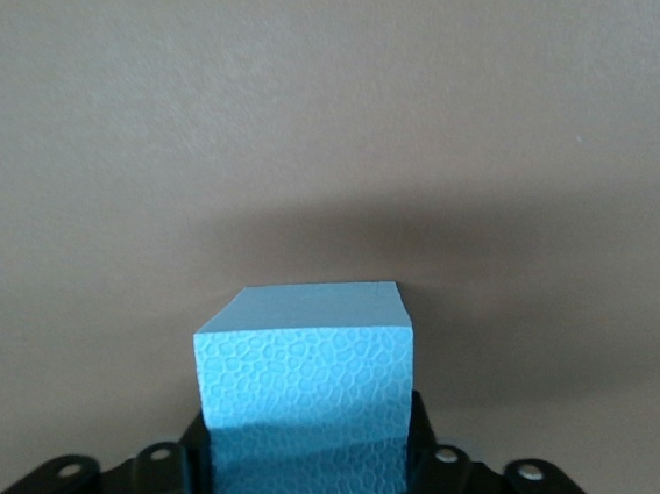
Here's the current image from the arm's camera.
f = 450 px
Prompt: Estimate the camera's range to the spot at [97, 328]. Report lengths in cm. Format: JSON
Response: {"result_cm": 17.3}

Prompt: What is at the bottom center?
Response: A textured block

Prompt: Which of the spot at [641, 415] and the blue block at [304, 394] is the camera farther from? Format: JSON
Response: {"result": "spot at [641, 415]"}

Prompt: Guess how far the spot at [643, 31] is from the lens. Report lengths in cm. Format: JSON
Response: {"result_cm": 15.6}

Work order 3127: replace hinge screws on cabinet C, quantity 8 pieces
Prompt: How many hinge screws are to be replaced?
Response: The work order calls for 8 pieces.

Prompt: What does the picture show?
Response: A light blue textured block sits between black gripper parts against a plain grayish-beige surface.

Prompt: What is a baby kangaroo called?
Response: A joey

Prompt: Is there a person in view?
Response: No, there is no person in view.

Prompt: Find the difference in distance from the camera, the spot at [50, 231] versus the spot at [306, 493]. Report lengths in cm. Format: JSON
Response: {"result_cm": 3.3}

